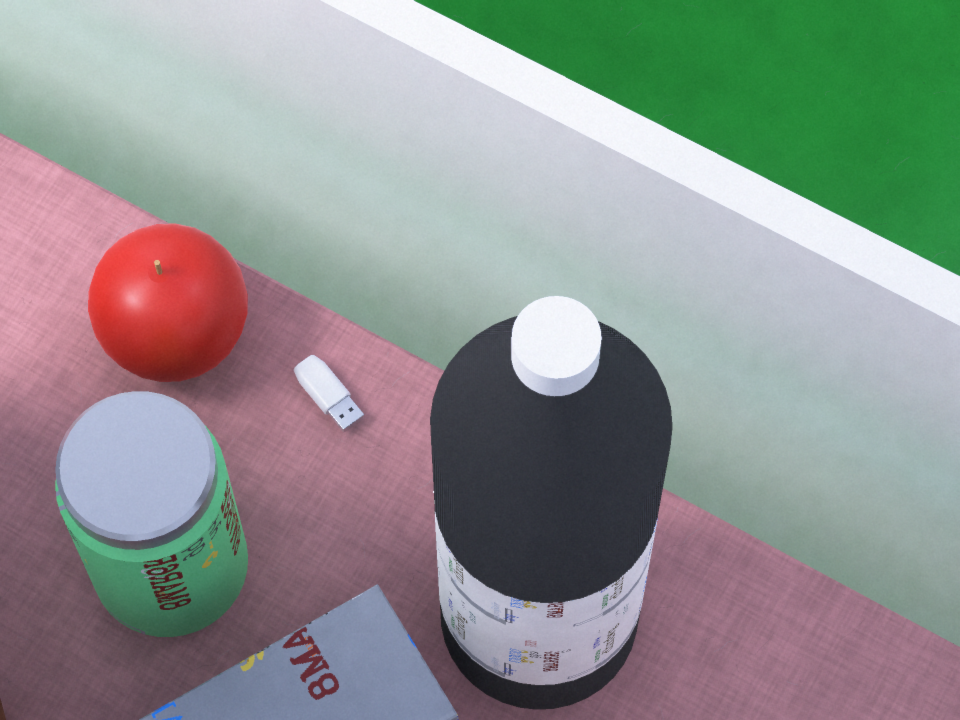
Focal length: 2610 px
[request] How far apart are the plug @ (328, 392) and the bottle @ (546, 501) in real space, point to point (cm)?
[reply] 29.2 cm.
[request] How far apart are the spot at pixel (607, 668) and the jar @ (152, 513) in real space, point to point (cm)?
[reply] 21.5 cm.
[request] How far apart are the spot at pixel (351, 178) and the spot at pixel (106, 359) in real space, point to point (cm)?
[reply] 15.9 cm.
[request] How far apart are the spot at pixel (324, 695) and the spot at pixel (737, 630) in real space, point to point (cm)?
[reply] 19.7 cm.
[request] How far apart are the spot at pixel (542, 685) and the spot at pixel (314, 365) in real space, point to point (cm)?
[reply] 19.2 cm.
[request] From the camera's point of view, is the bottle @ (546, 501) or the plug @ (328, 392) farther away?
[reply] The plug.
